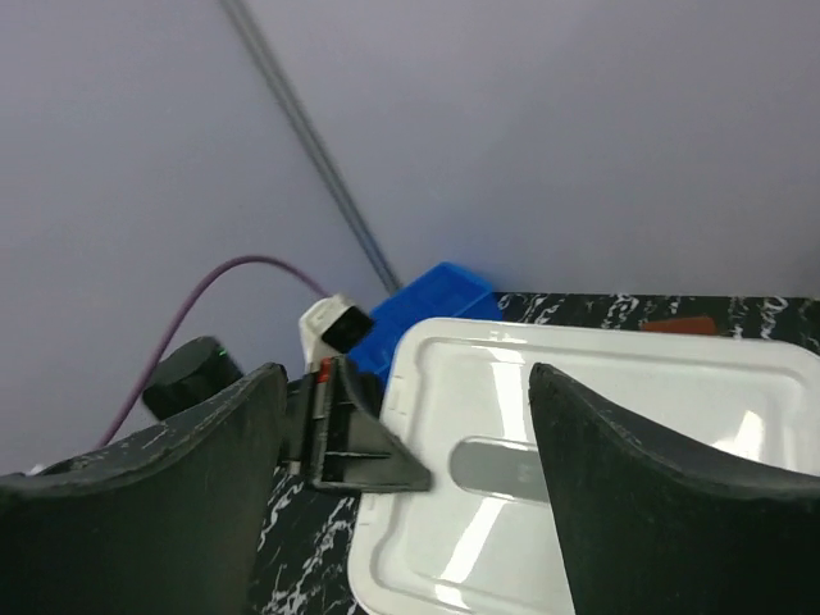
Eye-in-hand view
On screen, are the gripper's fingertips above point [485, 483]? yes
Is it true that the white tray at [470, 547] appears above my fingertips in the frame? no
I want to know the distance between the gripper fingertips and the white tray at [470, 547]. 9.2 in
